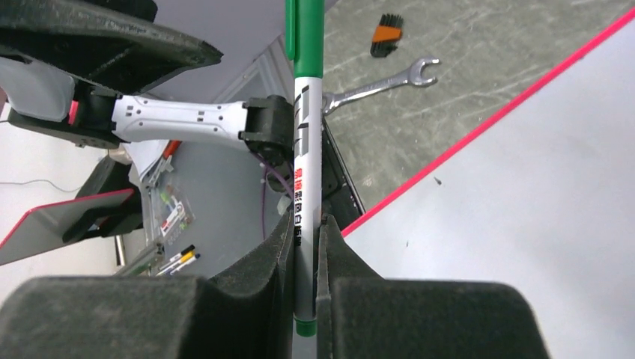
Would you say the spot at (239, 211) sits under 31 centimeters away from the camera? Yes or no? no
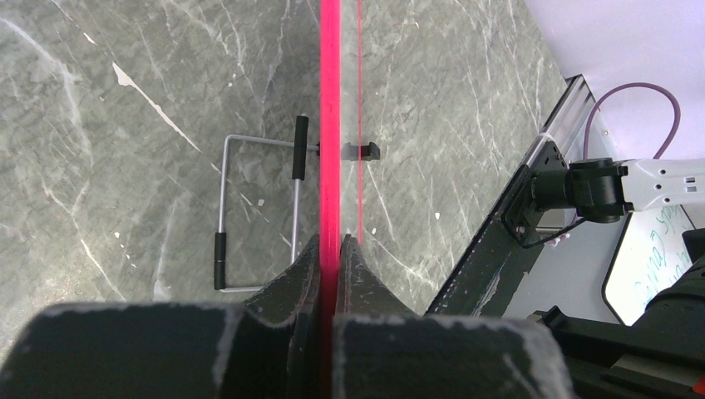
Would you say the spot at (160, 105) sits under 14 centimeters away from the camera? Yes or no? no
